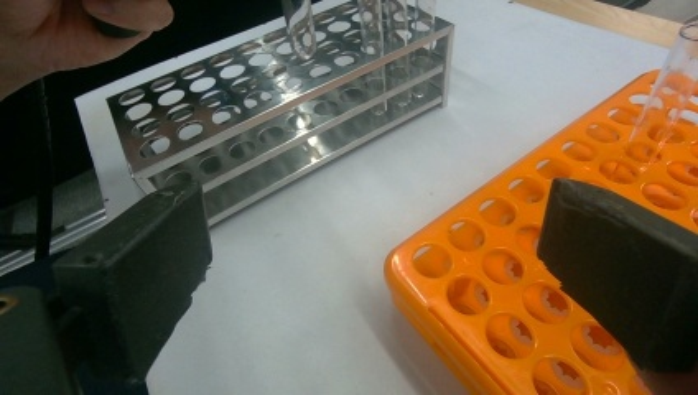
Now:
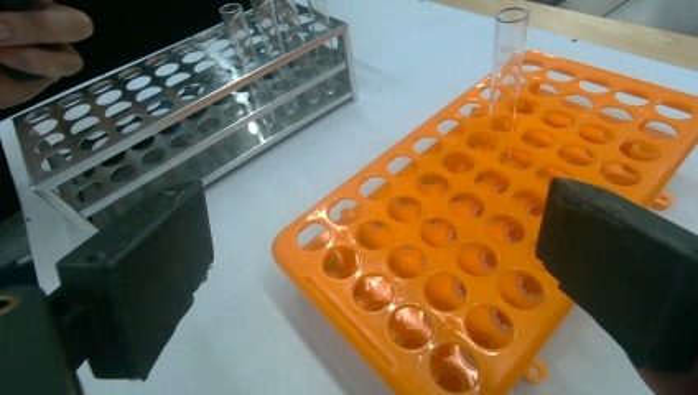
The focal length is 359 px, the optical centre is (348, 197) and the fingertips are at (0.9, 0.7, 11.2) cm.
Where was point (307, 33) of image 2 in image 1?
[409, 32]
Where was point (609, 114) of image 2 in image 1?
out of view
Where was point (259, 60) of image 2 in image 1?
[359, 57]
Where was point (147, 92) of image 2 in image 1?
[242, 83]
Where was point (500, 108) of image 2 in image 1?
[641, 134]
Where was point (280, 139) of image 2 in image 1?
[365, 141]
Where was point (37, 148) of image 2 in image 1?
[133, 134]
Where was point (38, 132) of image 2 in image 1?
[133, 116]
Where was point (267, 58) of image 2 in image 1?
[366, 56]
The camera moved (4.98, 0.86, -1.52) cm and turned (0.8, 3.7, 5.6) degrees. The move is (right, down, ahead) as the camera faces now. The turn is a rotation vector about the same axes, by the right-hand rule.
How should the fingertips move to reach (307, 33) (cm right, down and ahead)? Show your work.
Match in image 1: (409, 32)
Lens distortion: small
Without the rotation = (409, 32) rotated by (-0.8, -3.7, -5.6) degrees = (369, 35)
Disparity in x = 369 - 307 = 62 px
Pixels from centre = 369 - 348 = 21 px
Depth = (focal length * move right - pixels from centre * move ahead) / disparity = (359 * 4.98 - 21 * (-1.52)) / 62 = (1787.82 - (-31.92)) / 62 = 1819.74 / 62 = 29.4 cm
Right of the camera = (x - centre x) * depth / focal length = (307 - 348) * 29.4 / 359 = -3.4 cm
Down from the camera = (y - centre y) * depth / focal length = (33 - 197) * 29.4 / 359 = -13.4 cm
From the fingertips = (right, down, depth) - fingertips = (-3.4, -13.4, 29.4) - (0.9, 0.7, 11.2) = (-4.3, -14.1, 18.2) cm
Would closing now pinch that exact spot? no
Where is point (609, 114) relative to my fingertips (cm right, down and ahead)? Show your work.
Match in image 1: out of view, so can't triangulate
Depth: about 21.4 cm
Right of the camera: about 15.8 cm
Down from the camera: about -5.0 cm
From the fingertips = (right, down, depth) - fingertips = (15.8, -5.0, 21.4) - (0.9, 0.7, 11.2) = (14.9, -5.7, 10.2) cm
Would closing now pinch that exact spot? no
